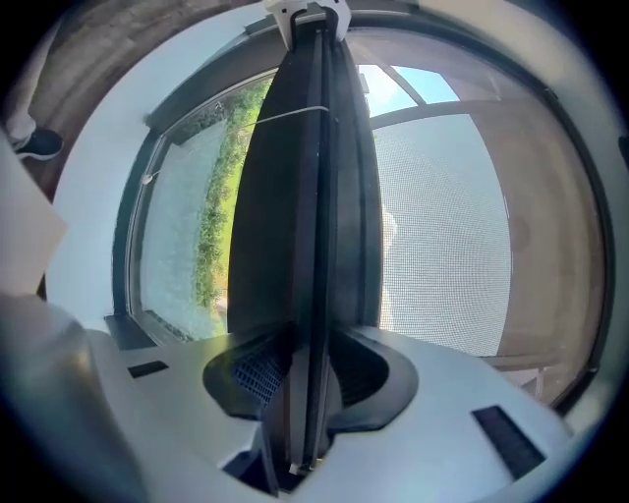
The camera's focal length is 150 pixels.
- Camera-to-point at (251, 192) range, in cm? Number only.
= 12.4
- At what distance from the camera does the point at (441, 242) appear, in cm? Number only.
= 30.9
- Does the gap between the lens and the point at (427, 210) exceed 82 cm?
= No.
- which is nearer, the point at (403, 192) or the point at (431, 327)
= point at (431, 327)
